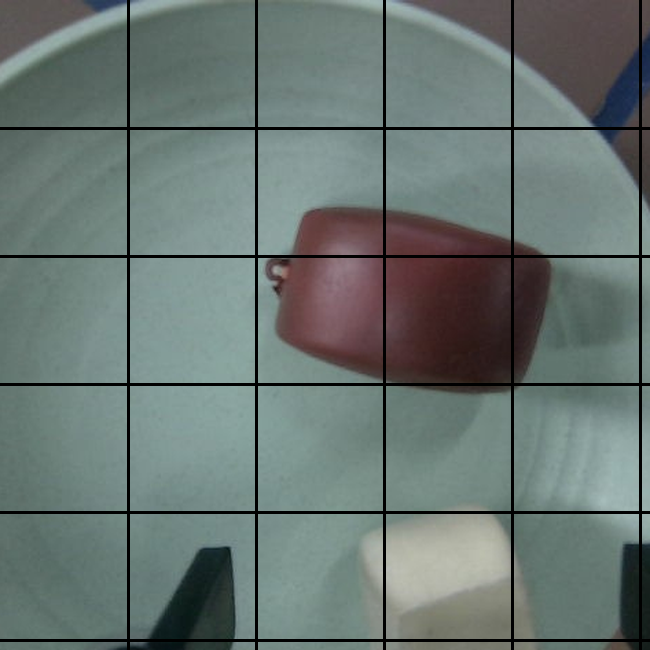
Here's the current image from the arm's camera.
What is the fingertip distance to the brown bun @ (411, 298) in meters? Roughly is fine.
About 0.07 m from the brown bun @ (411, 298).

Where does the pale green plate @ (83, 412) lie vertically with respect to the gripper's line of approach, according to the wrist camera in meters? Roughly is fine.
Go 0.04 m up.

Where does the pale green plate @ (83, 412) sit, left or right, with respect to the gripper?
From what I can see, left.

